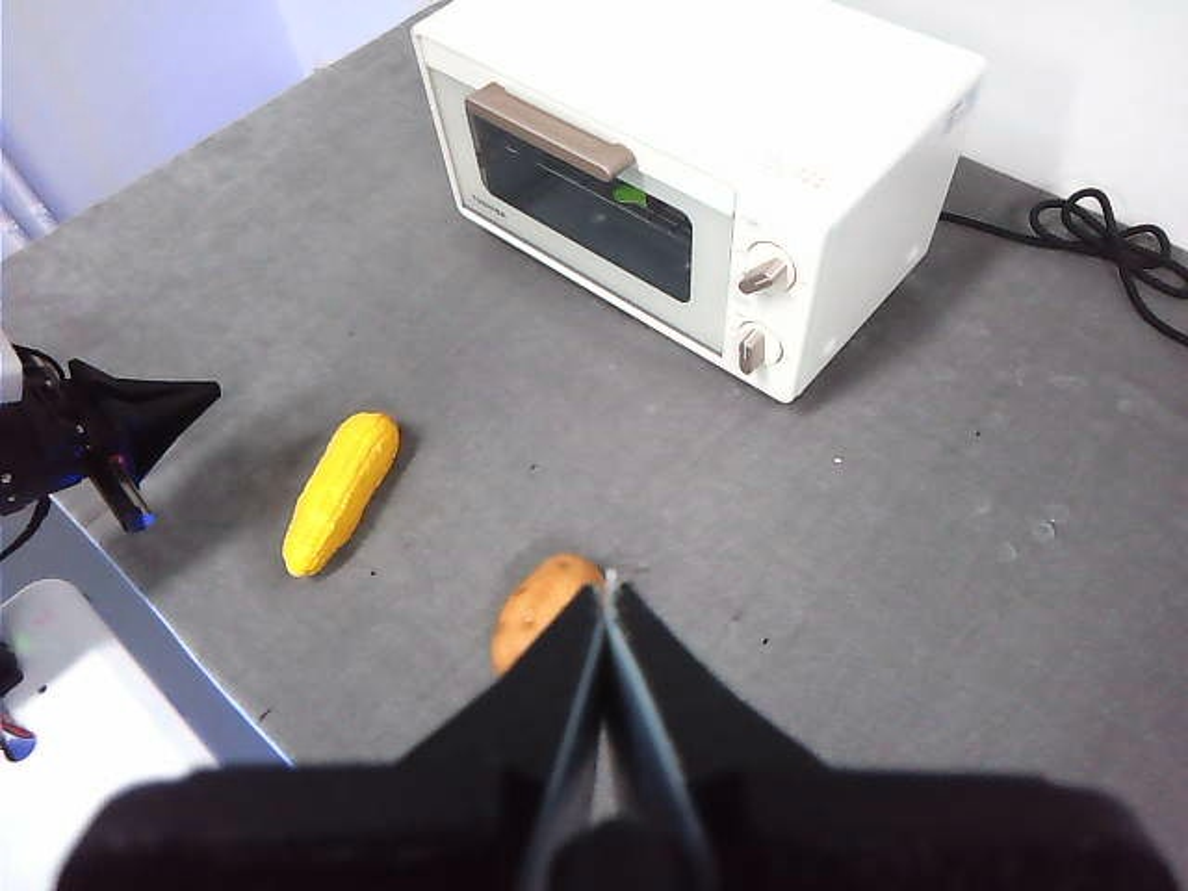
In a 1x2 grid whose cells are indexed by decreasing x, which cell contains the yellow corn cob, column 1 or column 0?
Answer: Column 1.
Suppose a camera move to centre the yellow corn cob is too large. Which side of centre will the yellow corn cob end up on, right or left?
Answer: Right.
